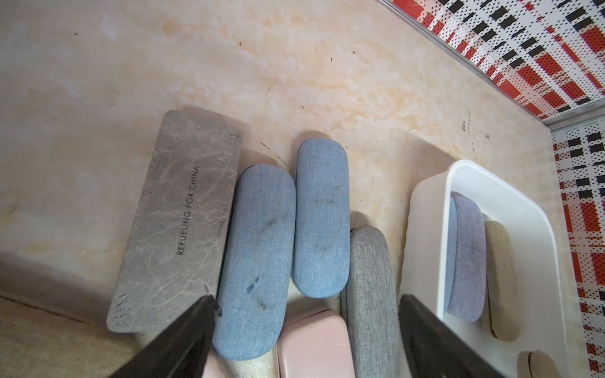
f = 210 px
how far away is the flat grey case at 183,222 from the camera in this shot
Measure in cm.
16.4 centimeters
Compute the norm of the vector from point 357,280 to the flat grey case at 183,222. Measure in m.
0.169 meters
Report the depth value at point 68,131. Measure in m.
0.173 meters
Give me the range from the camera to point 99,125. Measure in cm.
18.1 centimeters
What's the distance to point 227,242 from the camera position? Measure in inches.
7.2 inches
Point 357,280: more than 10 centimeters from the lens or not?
yes
